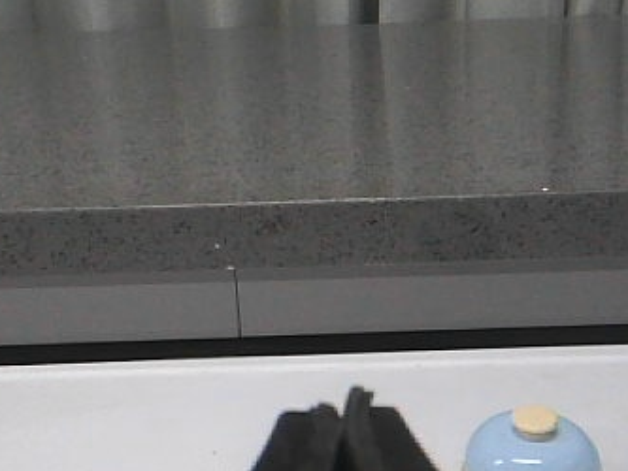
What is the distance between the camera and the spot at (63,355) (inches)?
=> around 22.4 inches
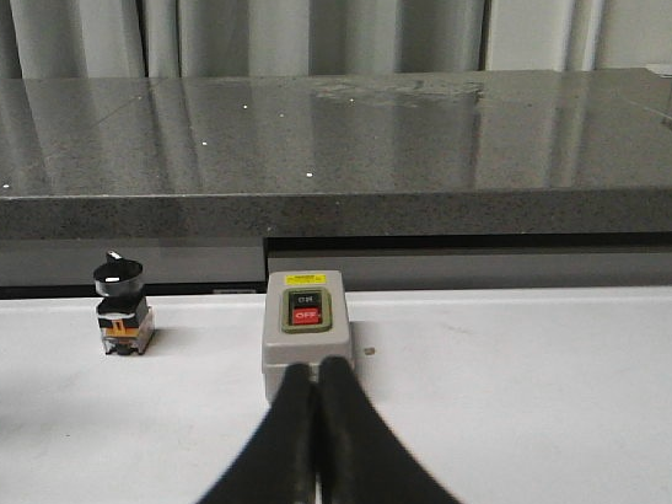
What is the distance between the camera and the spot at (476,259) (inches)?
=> around 21.8 inches
